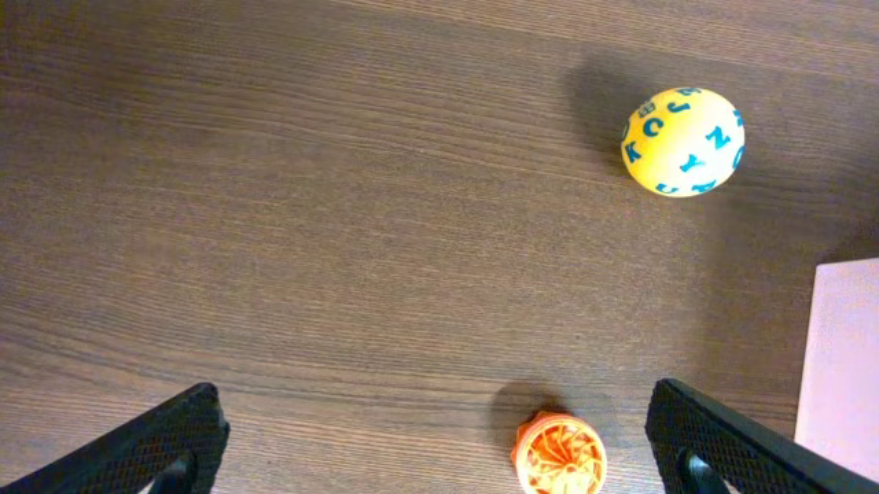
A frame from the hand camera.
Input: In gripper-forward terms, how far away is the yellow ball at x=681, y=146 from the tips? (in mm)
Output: 176 millimeters
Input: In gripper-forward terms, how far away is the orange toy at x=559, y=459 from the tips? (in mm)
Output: 100 millimeters
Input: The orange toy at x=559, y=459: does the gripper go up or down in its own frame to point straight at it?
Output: down
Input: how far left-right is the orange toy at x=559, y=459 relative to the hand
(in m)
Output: 0.066 meters to the right
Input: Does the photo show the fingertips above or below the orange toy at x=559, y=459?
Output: above
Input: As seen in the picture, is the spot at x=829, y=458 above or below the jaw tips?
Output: below
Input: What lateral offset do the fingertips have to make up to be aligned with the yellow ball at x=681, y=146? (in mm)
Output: 134 millimeters to the right
